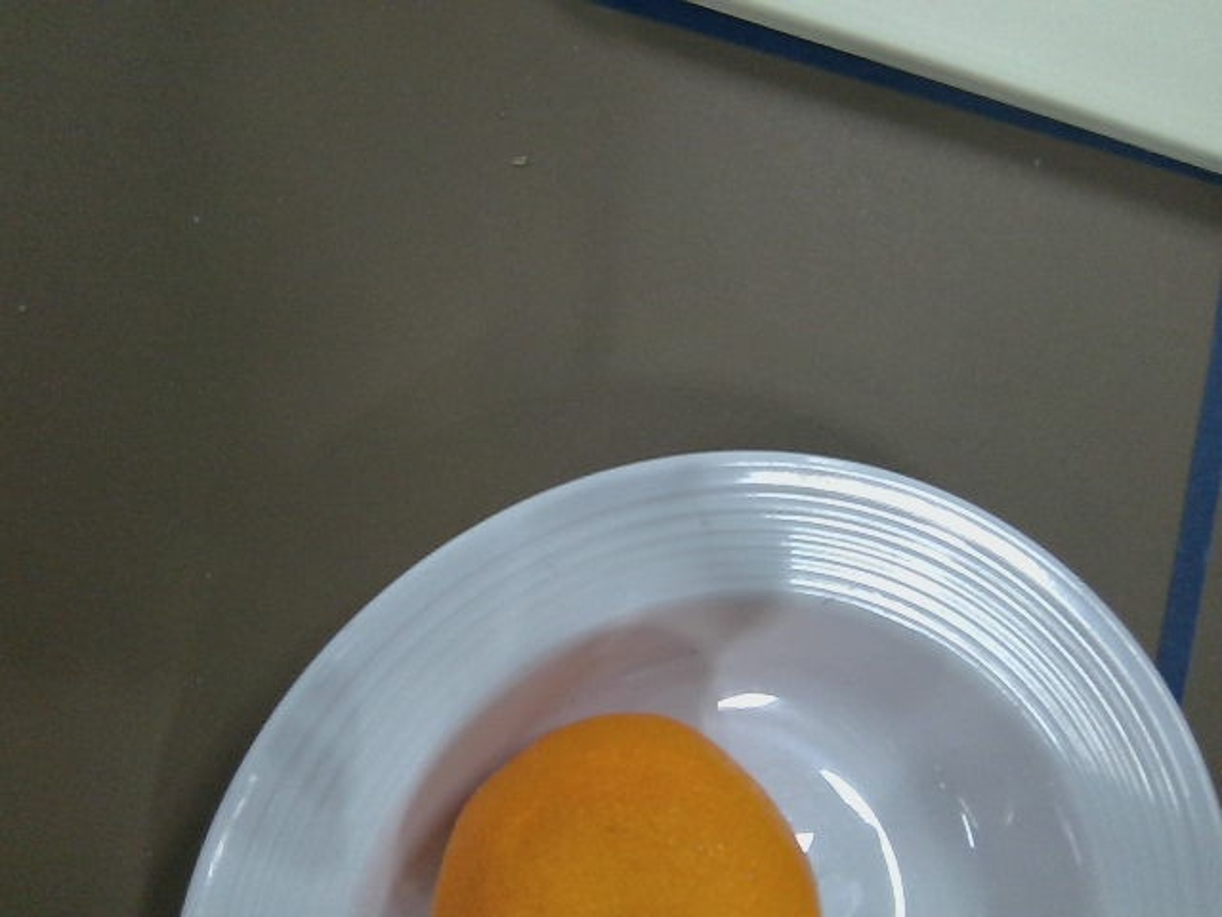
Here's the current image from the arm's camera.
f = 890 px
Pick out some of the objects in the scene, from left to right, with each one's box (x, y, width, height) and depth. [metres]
- white plate: [183, 453, 1039, 464], 0.197 m
- white plate: [697, 0, 525, 172], 0.226 m

